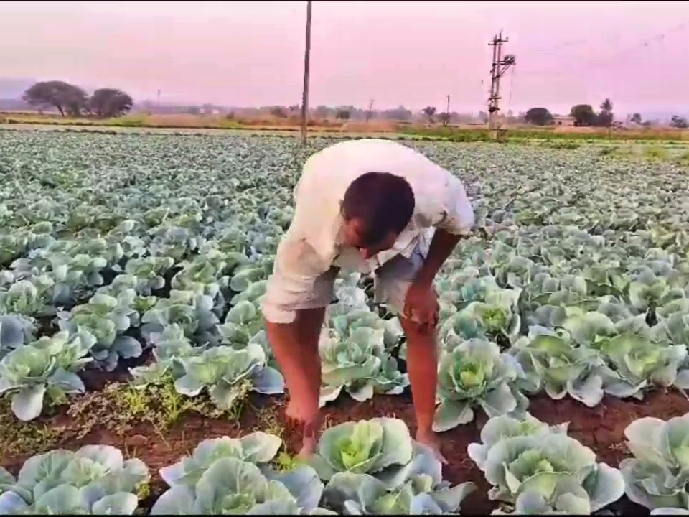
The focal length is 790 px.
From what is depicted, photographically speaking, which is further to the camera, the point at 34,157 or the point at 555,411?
the point at 34,157

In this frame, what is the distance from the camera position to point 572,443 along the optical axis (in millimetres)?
1840

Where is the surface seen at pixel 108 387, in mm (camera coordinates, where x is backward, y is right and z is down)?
(-2896, -867, 472)

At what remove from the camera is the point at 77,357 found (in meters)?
2.86

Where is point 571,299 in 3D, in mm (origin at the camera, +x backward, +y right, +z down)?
(-3544, 1027, 183)

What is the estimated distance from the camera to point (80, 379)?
2.90 metres

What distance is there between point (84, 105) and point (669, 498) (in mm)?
16462

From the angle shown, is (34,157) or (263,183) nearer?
(263,183)

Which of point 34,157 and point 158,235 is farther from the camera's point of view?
point 34,157

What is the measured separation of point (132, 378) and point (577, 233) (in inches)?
137

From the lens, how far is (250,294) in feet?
12.0

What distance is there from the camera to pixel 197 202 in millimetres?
7010

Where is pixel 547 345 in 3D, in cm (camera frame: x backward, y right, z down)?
(-279, 72, 31)

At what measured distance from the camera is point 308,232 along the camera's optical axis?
6.54 feet

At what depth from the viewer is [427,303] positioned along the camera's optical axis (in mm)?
2107

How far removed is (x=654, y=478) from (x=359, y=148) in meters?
1.08

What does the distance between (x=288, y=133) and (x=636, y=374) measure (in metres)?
26.9

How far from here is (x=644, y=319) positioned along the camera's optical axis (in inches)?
132

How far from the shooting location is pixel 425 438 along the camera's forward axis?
2.29 meters

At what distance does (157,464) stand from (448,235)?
1.13m

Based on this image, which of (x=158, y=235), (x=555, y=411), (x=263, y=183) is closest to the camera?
(x=555, y=411)

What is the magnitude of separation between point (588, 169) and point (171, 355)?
516 inches

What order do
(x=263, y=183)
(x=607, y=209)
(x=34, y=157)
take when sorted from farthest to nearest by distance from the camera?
(x=34, y=157) > (x=263, y=183) > (x=607, y=209)
